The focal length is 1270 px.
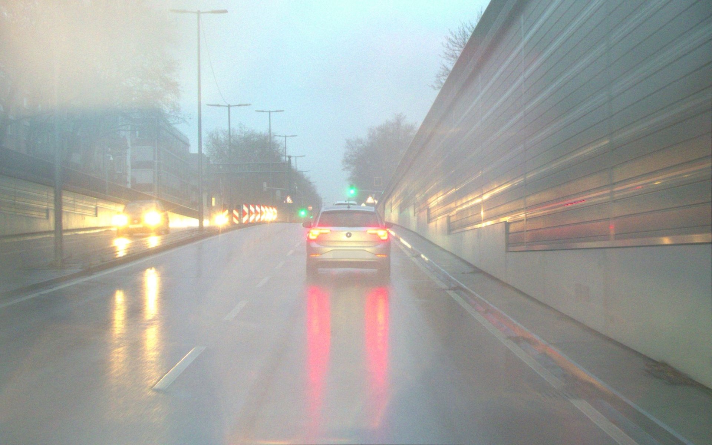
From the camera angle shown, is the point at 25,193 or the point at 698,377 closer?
the point at 698,377

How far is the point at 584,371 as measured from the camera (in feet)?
36.5

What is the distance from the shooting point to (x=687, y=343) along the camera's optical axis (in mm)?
9988

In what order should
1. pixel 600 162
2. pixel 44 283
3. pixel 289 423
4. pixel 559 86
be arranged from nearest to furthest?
pixel 289 423 → pixel 600 162 → pixel 559 86 → pixel 44 283

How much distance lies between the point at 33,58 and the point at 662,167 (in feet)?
203

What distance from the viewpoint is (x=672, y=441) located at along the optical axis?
8148mm

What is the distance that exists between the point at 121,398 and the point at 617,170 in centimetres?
550

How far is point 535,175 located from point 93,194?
5221 centimetres

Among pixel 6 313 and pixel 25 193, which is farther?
pixel 25 193

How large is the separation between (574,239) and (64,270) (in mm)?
12644

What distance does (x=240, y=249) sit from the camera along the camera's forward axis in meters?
64.7

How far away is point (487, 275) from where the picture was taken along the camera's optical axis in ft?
80.5

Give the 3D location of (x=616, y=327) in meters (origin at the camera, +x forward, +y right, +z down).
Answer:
(12.84, 2.65, 1.10)

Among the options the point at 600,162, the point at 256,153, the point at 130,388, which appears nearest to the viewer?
the point at 130,388

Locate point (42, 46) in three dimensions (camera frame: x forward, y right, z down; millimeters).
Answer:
(68403, -16765, -9194)

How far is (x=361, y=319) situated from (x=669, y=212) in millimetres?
14022

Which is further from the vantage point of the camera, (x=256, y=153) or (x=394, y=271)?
(x=256, y=153)

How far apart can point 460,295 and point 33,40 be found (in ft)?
169

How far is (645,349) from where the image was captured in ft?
38.1

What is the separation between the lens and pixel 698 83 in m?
9.78

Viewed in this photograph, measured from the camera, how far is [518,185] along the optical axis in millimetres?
20508

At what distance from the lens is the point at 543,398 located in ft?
33.7

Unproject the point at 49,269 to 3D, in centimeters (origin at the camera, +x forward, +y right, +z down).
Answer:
(2501, -599, 100)
